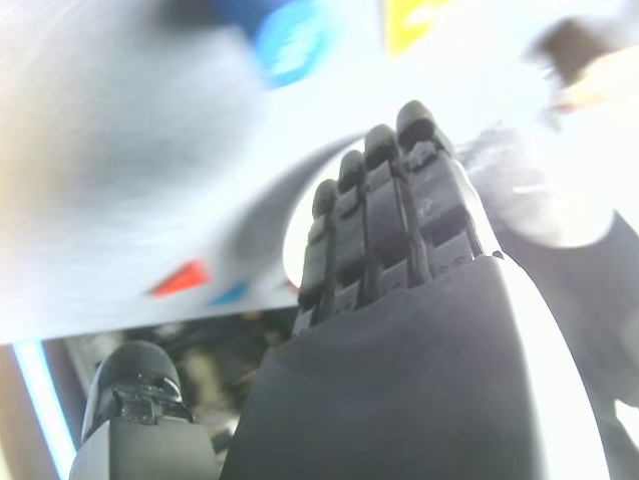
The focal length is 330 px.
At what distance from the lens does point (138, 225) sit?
0.721 feet

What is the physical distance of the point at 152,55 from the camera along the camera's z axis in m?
0.132

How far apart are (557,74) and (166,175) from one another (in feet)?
1.087

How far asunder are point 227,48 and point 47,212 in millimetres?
119

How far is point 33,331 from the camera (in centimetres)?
26.2

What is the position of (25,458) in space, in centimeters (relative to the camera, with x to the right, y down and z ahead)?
(-37.4, 27.7, 41.8)

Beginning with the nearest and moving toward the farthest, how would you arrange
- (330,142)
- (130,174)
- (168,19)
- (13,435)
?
(168,19) → (130,174) → (330,142) → (13,435)

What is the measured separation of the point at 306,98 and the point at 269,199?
0.102 m

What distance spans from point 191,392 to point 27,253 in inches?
89.87

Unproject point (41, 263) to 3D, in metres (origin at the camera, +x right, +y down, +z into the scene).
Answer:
(-0.162, 0.014, 0.201)

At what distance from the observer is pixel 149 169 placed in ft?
0.599

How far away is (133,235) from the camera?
0.742 ft

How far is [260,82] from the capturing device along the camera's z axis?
0.171 m

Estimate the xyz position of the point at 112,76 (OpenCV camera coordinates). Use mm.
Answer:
(-77, -61, 131)

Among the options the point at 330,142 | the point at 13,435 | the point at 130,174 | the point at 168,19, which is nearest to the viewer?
the point at 168,19

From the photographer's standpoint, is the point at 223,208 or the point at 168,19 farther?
the point at 223,208

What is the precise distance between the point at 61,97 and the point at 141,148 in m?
0.042

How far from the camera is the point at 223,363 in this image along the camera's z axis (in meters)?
2.189

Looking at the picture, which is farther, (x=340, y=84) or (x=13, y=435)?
(x=13, y=435)

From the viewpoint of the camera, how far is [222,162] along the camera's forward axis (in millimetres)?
208

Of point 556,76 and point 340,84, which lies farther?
point 556,76

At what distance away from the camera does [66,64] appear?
11.9 cm

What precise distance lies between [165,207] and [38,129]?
8.8cm
